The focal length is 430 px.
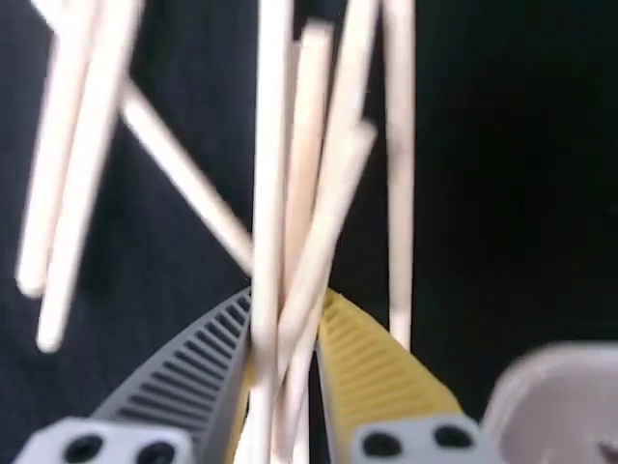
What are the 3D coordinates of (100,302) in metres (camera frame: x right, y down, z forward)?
(-0.061, 0.021, 0.130)

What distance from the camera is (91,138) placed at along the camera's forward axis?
106 mm

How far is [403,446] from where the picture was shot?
7.3cm

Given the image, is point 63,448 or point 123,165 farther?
point 123,165

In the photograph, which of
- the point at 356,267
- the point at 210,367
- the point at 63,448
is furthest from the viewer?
the point at 356,267

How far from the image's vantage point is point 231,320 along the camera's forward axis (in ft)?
0.369

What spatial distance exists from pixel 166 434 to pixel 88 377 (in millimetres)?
84

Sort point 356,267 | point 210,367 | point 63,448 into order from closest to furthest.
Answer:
point 63,448
point 210,367
point 356,267

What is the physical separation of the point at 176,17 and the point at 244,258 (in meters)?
0.062

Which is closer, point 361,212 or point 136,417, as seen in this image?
point 136,417

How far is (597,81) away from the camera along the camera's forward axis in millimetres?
102

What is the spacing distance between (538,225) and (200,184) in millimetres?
93

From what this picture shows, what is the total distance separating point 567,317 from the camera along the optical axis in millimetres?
138

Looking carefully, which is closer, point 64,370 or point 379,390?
point 379,390

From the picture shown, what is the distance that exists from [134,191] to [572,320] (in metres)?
0.136

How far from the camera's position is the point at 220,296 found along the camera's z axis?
131mm

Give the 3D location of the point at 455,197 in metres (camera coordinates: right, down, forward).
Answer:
(0.039, -0.009, 0.116)

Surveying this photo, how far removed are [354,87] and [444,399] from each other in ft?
0.228

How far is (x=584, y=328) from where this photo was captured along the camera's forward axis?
0.458 ft

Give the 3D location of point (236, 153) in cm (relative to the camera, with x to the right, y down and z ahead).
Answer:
(-1.8, -2.0, 11.2)

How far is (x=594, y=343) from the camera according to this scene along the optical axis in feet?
0.456

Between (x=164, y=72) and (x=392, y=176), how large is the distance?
0.062m

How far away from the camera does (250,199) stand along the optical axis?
4.70 inches
